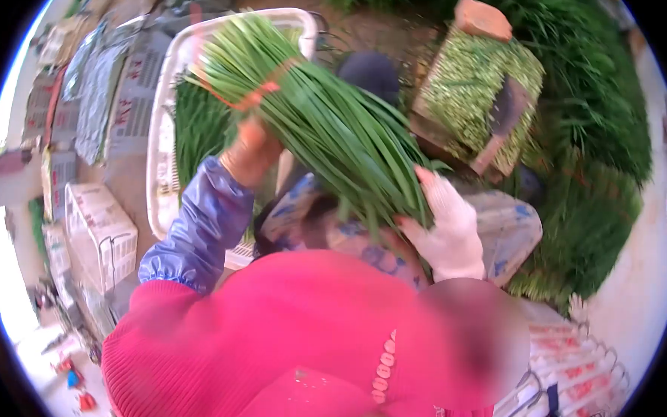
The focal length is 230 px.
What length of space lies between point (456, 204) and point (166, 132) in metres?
0.759

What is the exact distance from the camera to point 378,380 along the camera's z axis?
0.459 ft

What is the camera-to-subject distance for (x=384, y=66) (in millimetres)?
696

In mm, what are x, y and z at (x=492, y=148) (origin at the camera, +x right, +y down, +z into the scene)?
(389, -144, 450)

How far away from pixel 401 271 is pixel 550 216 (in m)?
0.849

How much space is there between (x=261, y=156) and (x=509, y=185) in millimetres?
793

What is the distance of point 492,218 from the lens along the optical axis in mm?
370

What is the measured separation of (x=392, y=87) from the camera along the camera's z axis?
706 millimetres

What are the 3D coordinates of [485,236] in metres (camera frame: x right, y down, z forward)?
(0.289, 0.054, 0.368)

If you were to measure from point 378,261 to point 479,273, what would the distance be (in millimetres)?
133

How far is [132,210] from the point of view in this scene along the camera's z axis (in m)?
0.892

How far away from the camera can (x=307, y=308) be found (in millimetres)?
188

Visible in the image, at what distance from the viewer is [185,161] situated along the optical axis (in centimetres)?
58.7

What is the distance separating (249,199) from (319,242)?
11.3cm

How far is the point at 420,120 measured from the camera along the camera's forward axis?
516mm

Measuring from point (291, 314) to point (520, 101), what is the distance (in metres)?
0.682

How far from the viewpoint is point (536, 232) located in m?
0.327

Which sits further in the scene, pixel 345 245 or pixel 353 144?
pixel 345 245

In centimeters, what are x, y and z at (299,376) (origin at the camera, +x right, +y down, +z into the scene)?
(-2.3, 11.3, 12.3)
